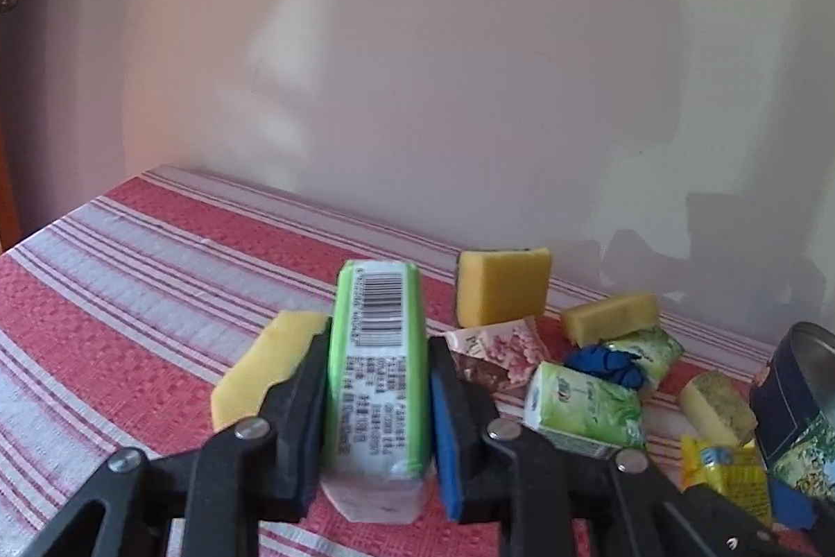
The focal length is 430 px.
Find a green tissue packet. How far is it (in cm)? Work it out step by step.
Position in the image: (380, 376)
Edges: (328, 389), (429, 394)
Size in pixels = sqrt((429 - 328)^2 + (394 - 389)^2) = 101 px
Real size: about 2.3 cm
Depth = focal length * real size / size in pixels = 430 * 2.3 / 101 = 9.8 cm
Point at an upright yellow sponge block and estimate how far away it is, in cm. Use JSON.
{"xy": [503, 286], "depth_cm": 26.5}
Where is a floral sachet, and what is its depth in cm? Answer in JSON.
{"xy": [494, 358], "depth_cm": 23.8}
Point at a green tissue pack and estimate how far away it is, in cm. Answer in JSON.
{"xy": [588, 410], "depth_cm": 19.6}
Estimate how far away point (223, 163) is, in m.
0.437
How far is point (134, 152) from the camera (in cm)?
46.6
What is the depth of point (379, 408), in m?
0.086
